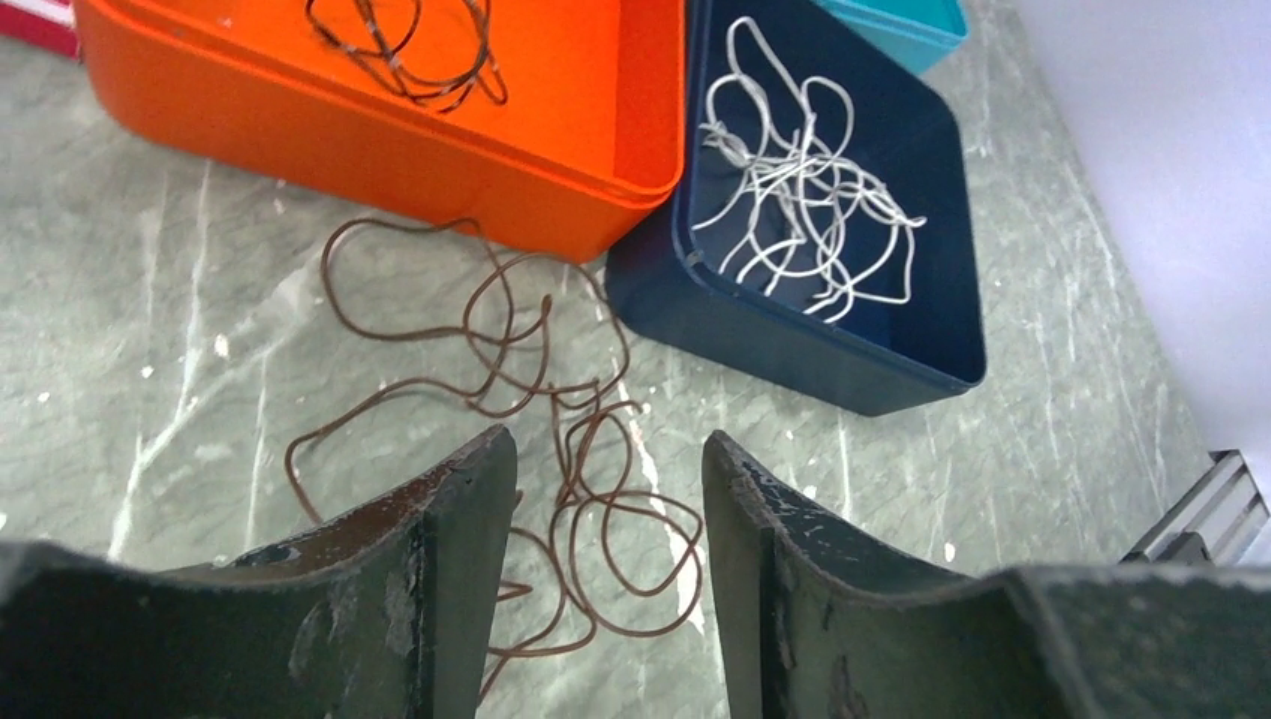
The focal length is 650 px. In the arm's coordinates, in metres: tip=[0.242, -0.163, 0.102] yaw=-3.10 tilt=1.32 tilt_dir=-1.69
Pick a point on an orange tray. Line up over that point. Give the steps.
Orange tray: at (218, 75)
Where the gripper would land: (473, 499)
Error right in the picture ≈ -0.099 m
Error up in the picture ≈ 0.097 m
Picture right, in the arm's axes = (cos(yaw), sin(yaw)) = (cos(-3.10), sin(-3.10)) = (-0.999, -0.042)
Picture up, in the arm's axes = (-sin(yaw), cos(yaw)) = (0.042, -0.999)
Move = error right × picture right + error up × picture up = -0.099 × (-0.999, -0.042) + 0.097 × (0.042, -0.999) = (0.103, -0.093) m
New position = tip + move = (0.242, -0.163) + (0.103, -0.093) = (0.345, -0.256) m
Length of the move = √(0.103² + (-0.093)²) = 0.139 m
Lined up already (within 0.02 m)? 0.139 ≥ 0.02, so no
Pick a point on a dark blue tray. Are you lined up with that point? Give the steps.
Dark blue tray: at (880, 363)
Where the gripper would land: (473, 499)
Error right in the picture ≈ 0.155 m
Error up in the picture ≈ 0.065 m
Picture right, in the arm's axes = (cos(yaw), sin(yaw)) = (cos(-3.10), sin(-3.10)) = (-0.999, -0.042)
Picture up, in the arm's axes = (-sin(yaw), cos(yaw)) = (0.042, -0.999)
Move = error right × picture right + error up × picture up = 0.155 × (-0.999, -0.042) + 0.065 × (0.042, -0.999) = (-0.152, -0.071) m
New position = tip + move = (0.242, -0.163) + (-0.152, -0.071) = (0.090, -0.234) m
Length of the move = √((-0.152)² + (-0.071)²) = 0.168 m
Lined up (within 0.02 m)? 0.168 ≥ 0.02, so no
